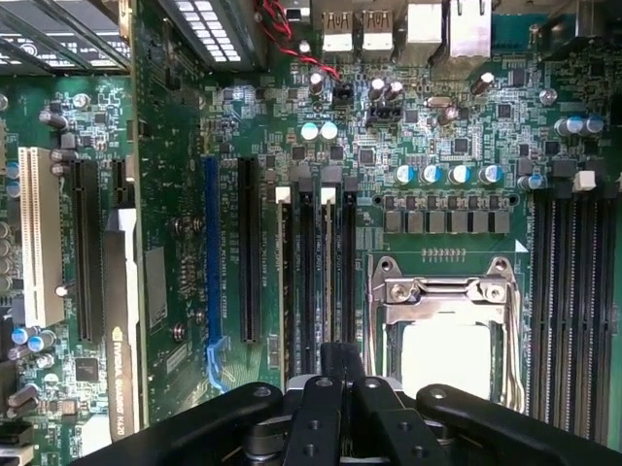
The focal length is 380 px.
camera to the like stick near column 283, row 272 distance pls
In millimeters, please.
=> 173 mm
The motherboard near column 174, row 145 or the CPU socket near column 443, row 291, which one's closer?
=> The motherboard
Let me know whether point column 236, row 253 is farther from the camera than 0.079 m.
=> Yes
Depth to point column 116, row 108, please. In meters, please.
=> 0.189 m
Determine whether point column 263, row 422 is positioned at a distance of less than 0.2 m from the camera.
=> Yes
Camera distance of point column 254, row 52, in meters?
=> 0.165 m
